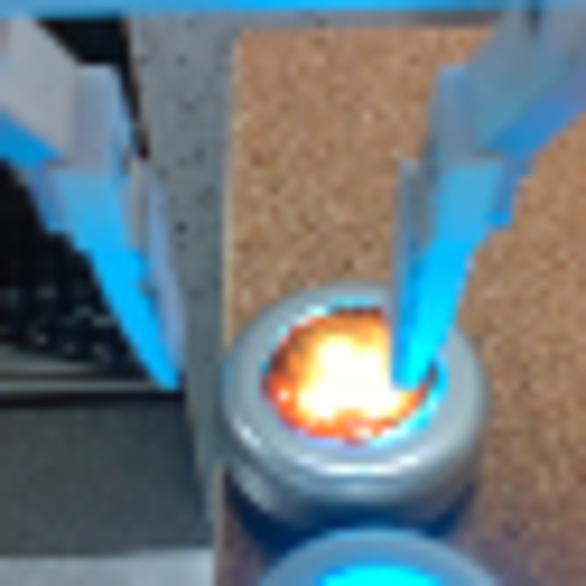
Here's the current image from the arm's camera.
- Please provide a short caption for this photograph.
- A robotic gripper reaches toward a round grey object with a glowing orange centre.
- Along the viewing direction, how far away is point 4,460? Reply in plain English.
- 1.81 metres, roughly.
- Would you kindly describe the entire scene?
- Two gripper fingers with a blue tint extend into a blurry view from the upper left and upper right. Beneath the right finger, a round grey object with a bright orange and white centre rests on a speckled brown surface, and part of another round object with a bright blue centre appears at the bottom edge. Grey and dark areas occupy the left side.
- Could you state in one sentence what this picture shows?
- The picture shows two blue-tinted gripper fingers, one of which overlaps the bright orange centre of a round grey object on a speckled brown surface.
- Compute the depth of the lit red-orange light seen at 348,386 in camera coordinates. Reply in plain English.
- Around 0.23 metres.
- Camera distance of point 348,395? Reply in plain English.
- Roughly 0.23 metres from the viewpoint.
